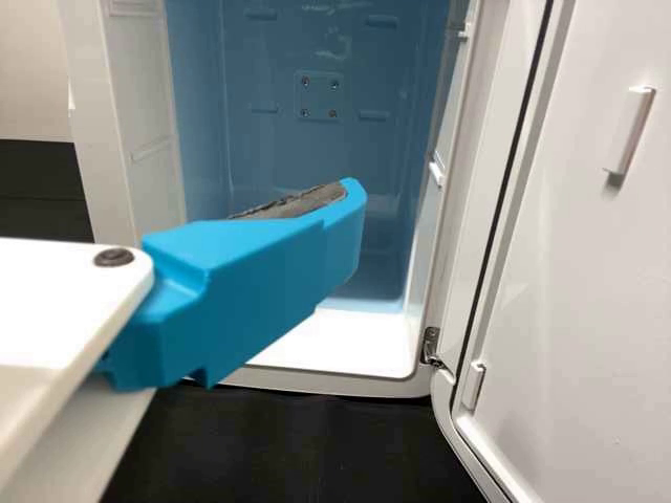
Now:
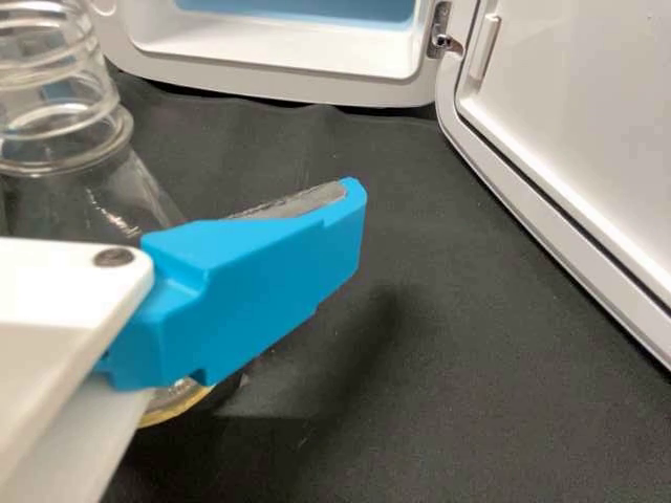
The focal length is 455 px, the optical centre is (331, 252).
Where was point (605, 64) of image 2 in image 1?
[582, 460]
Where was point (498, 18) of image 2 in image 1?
[483, 367]
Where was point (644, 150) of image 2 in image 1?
out of view
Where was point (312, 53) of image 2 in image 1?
[319, 347]
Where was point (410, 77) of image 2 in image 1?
[407, 376]
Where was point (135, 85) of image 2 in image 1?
hidden
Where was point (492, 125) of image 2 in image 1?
[488, 453]
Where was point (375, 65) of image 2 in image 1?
[375, 360]
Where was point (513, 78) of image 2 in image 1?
[502, 422]
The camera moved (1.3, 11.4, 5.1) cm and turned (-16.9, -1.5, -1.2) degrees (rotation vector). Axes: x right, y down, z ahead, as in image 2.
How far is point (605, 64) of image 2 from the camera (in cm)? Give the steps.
In image 1: (582, 460)
Lens distortion: small
With the camera's turn undone = (582, 460) rotated by (16.9, 1.5, 1.2) degrees = (573, 320)
Shift in y = 320 - 64 = 256 px
Pixels from centre = 320 - 252 = 68 px
Depth = (focal length * move down - pixels from centre * move ahead) / shift = (455 * 11.4 - 68 * 5.1) / 256 = (5187 - 346.8) / 256 = 4840.2 / 256 = 18.9 cm
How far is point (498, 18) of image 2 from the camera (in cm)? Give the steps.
In image 1: (483, 367)
Lens distortion: small
With the camera's turn undone = (483, 367) rotated by (16.9, 1.5, 1.2) degrees = (491, 234)
Shift in y = 234 - 18 = 216 px
Pixels from centre = 234 - 252 = -18 px
Depth = (focal length * move down - pixels from centre * move ahead) / shift = (455 * 11.4 - (-18) * 5.1) / 216 = (5187 - (-91.8)) / 216 = 5278.8 / 216 = 24.4 cm
